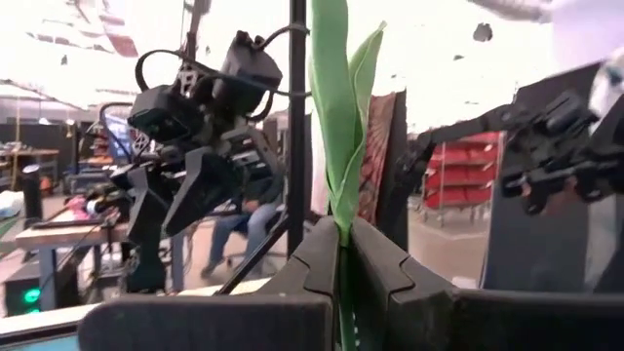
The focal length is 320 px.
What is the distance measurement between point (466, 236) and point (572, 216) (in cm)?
298.8

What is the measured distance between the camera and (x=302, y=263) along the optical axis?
7.0 cm

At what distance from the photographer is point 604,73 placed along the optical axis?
150.3 cm

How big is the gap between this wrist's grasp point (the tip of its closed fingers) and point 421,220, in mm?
4995

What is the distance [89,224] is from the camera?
1.59m

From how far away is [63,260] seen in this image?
163.1cm

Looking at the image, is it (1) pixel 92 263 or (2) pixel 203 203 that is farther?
(1) pixel 92 263

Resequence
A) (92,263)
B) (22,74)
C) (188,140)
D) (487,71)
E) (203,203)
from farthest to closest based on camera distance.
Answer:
(22,74) → (487,71) → (92,263) → (188,140) → (203,203)

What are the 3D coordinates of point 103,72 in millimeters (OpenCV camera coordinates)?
(-3004, -1507, 4467)

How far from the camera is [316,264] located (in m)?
0.07

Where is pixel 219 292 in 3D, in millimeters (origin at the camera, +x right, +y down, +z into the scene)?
(-227, 277, 760)

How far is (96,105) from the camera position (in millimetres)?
4474

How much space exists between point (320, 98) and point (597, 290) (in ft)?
5.74

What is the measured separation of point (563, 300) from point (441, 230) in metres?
4.69

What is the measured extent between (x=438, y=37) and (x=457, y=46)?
258mm

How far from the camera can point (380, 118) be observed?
114.54 inches

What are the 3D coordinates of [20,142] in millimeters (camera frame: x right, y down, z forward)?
(-3932, -472, 4190)

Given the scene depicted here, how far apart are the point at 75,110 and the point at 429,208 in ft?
17.67

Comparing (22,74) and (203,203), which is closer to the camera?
(203,203)

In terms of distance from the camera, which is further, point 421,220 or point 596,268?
point 421,220

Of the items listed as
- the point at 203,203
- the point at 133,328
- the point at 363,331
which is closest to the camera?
the point at 133,328

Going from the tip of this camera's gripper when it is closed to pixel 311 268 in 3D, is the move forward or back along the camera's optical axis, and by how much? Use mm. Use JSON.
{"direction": "back", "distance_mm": 42}

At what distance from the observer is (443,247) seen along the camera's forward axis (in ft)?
12.23

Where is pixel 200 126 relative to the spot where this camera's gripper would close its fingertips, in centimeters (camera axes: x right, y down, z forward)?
(-12.4, -7.1, 20.7)

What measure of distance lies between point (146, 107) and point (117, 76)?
5.20 metres

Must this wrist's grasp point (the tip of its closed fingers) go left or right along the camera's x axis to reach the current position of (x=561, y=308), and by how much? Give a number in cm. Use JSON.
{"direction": "right", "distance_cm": 1.8}

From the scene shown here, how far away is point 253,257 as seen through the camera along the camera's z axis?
0.77 meters
